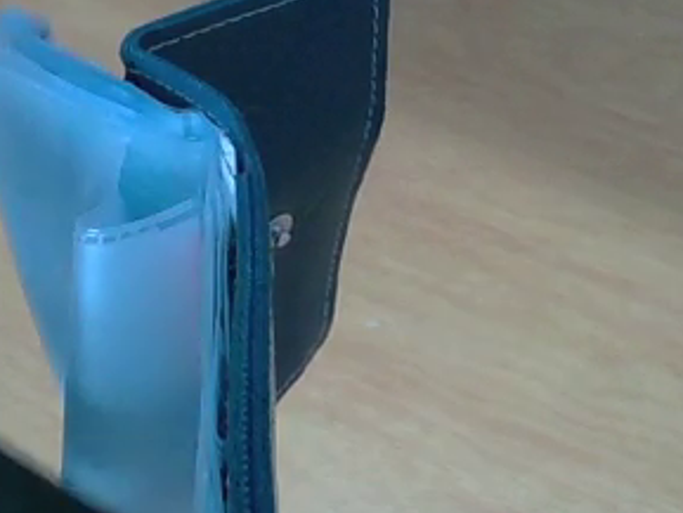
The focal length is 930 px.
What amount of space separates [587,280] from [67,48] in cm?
26.9

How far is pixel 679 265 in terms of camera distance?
369 mm

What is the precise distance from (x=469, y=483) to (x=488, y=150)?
0.135 m

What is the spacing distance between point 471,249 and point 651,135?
8.0cm

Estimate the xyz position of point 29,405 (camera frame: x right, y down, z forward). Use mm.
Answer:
(-149, 71, 428)

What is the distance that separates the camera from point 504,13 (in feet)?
1.320

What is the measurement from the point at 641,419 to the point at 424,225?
4.43 inches

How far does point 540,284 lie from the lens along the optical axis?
1.246 feet

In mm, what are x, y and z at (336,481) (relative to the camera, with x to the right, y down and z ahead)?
(-3, 93, 386)

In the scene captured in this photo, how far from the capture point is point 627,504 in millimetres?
358

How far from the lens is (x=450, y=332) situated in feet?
1.264

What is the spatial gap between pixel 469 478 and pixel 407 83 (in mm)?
166

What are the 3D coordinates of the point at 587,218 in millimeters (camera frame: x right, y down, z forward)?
(95, -14, 380)

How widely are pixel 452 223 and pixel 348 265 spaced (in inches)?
1.83

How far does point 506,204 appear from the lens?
38.8 cm

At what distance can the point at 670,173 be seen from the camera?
37.5cm

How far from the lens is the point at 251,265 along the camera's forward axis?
99mm

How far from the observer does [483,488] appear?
1.220ft
